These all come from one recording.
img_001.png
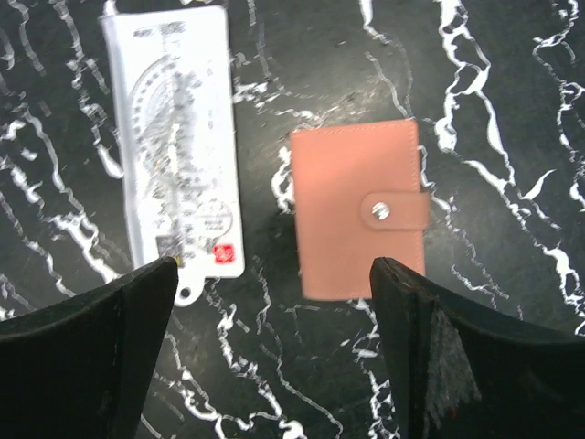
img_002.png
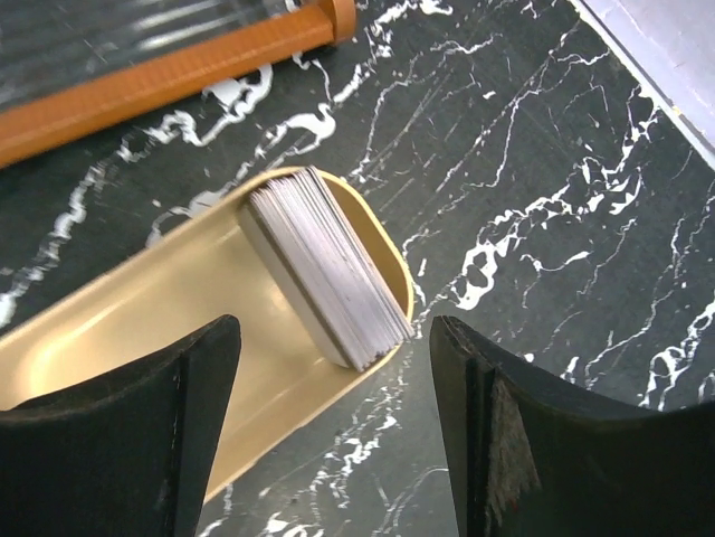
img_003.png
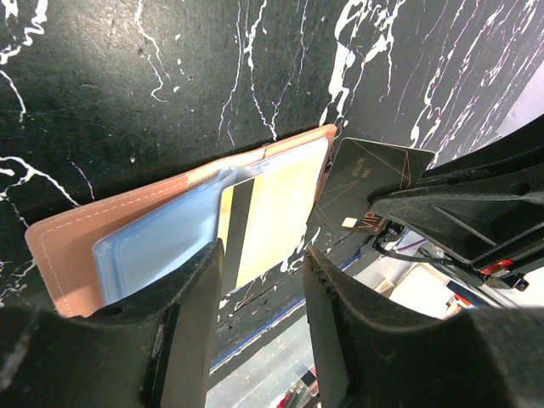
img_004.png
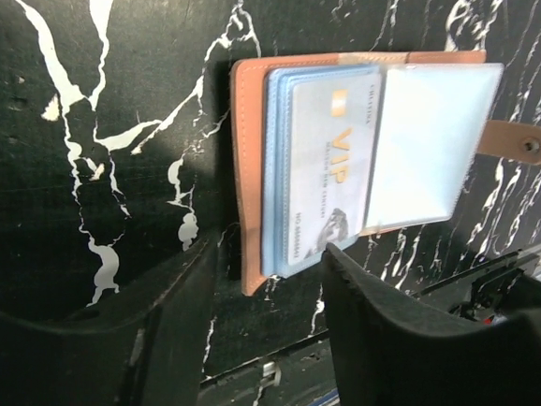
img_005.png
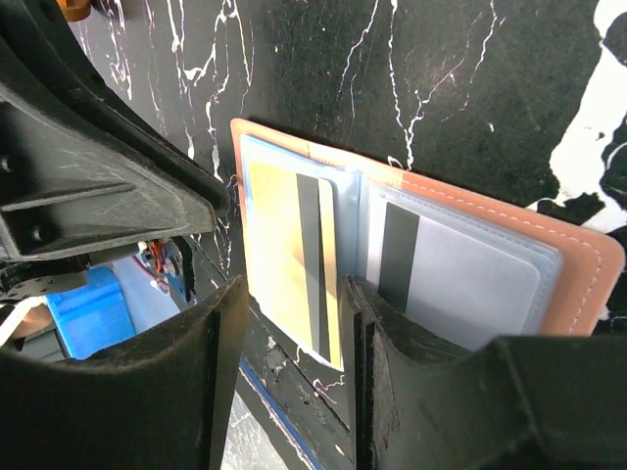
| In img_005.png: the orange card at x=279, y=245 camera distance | 18 centimeters |
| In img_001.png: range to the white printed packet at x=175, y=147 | 24 centimeters |
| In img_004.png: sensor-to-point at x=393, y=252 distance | 27 centimeters |
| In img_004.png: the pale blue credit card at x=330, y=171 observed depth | 17 centimeters |
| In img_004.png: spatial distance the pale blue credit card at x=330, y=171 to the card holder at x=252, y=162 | 4 centimeters |
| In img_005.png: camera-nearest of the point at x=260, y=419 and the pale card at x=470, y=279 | the pale card at x=470, y=279 |
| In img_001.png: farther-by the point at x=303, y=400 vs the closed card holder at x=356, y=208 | 5 centimeters |
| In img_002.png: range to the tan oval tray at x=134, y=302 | 21 centimeters |
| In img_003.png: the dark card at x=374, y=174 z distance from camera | 20 centimeters |
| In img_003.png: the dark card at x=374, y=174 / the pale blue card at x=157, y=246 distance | 13 centimeters |
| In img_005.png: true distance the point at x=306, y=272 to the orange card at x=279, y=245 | 2 centimeters |
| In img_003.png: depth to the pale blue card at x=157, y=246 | 13 centimeters |
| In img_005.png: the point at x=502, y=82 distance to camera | 9 centimeters |
